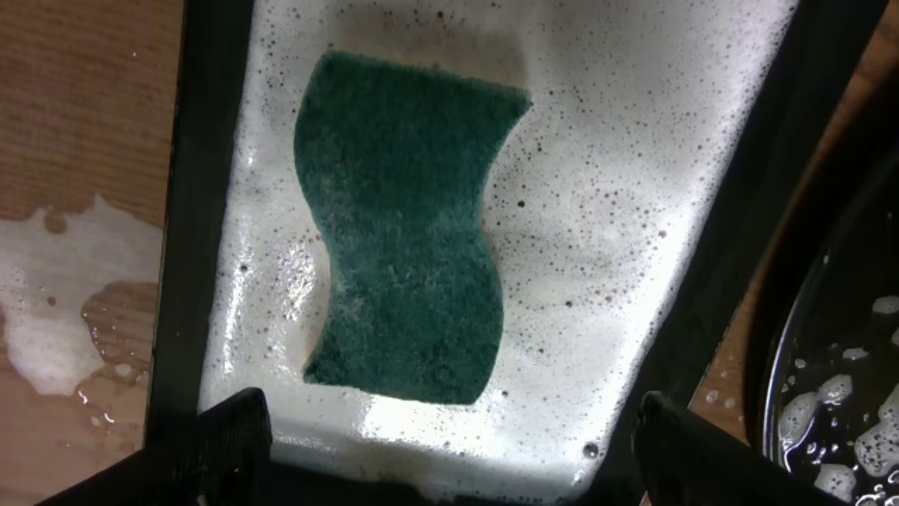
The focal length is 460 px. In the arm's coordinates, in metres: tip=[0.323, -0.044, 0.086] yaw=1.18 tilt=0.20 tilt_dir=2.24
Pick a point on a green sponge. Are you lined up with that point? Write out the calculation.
Green sponge: pixel (408, 253)
Where the gripper would land: (430, 283)
Offset right in the picture ≈ -0.008 m
Offset up in the picture ≈ 0.012 m
Picture right, in the arm's axes = (cos(yaw), sin(yaw)) = (cos(1.18), sin(1.18)) = (0.381, 0.925)
Picture up, in the arm's axes = (-sin(yaw), cos(yaw)) = (-0.925, 0.381)
Move = offset right * picture right + offset up * picture up = -0.008 * (0.381, 0.925) + 0.012 * (-0.925, 0.381) = (-0.014, -0.003) m
Goal = tip + move = (0.323, -0.044) + (-0.014, -0.003) = (0.309, -0.047) m
Length of the move = sqrt((-0.014)^2 + (-0.003)^2) = 0.014 m
Lined up (within 0.02 m)? 0.014 < 0.02, so yes
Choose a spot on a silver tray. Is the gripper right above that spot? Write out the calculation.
Silver tray: pixel (617, 167)
Where the gripper would land: (430, 283)
Offset right in the picture ≈ 0.070 m
Offset up in the picture ≈ 0.043 m
Picture right, in the arm's axes = (cos(yaw), sin(yaw)) = (cos(1.18), sin(1.18)) = (0.381, 0.925)
Picture up, in the arm's axes = (-sin(yaw), cos(yaw)) = (-0.925, 0.381)
Move = offset right * picture right + offset up * picture up = 0.070 * (0.381, 0.925) + 0.043 * (-0.925, 0.381) = (-0.013, 0.081) m
Goal = tip + move = (0.323, -0.044) + (-0.013, 0.081) = (0.310, 0.037) m
Length of the move = sqrt((-0.013)^2 + 0.081^2) = 0.082 m
Lined up (within 0.02 m)? 0.082 >= 0.02, so no
